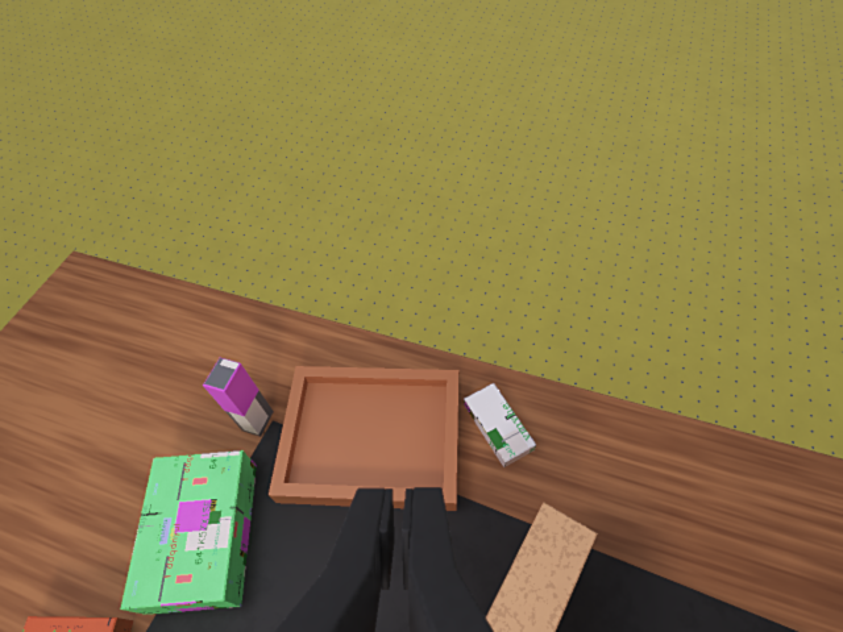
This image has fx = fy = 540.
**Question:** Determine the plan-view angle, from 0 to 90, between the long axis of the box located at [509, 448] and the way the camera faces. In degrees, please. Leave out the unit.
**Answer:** 24

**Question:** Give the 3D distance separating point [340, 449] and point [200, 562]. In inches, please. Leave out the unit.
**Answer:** 4.4

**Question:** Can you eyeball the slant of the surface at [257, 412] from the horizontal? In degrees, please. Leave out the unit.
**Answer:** 90

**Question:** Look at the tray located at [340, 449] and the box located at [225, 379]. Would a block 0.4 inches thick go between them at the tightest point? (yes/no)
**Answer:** yes

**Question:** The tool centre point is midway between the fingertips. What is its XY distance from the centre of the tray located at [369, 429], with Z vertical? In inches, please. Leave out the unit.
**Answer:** 4.9

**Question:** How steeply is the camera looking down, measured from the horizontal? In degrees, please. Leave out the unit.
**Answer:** 56

